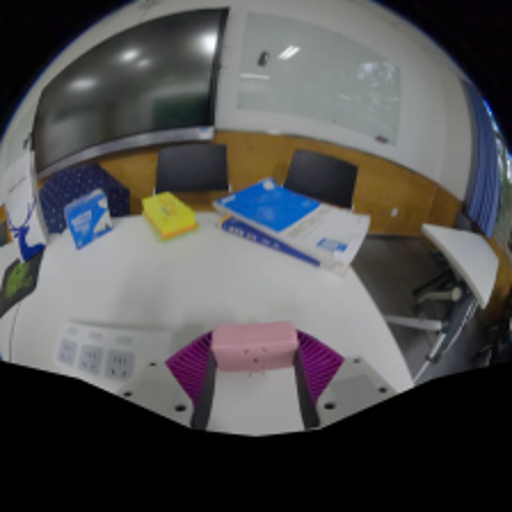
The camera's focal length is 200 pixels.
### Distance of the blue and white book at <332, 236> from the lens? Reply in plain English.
The depth is 0.366m.

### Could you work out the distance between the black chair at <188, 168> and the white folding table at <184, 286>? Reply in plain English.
roughly 0.954m

